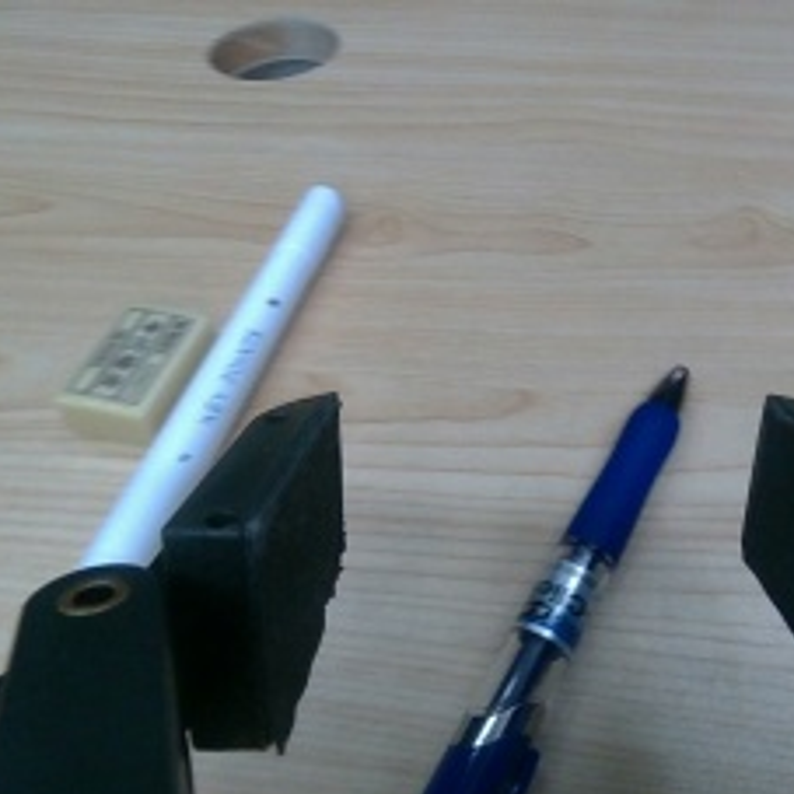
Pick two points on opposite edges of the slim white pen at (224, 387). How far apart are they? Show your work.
Real size ≈ 1.2 cm
Edges: (199, 372), (247, 401)
Apparent size = √((247 − 199)² + (401 − 372)²) = 56 px
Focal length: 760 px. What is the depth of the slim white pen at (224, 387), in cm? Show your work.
Depth = focal length × real size / apparent size = 760 × 1.2 / 56 = 16.3 cm
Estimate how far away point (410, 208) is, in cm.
22.5
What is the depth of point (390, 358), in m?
0.187
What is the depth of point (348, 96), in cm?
26.6
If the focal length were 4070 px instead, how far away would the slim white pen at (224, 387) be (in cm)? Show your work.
Depth = focal length × real size / apparent size = 4070 × 1.2 / 56 = 87.2 cm
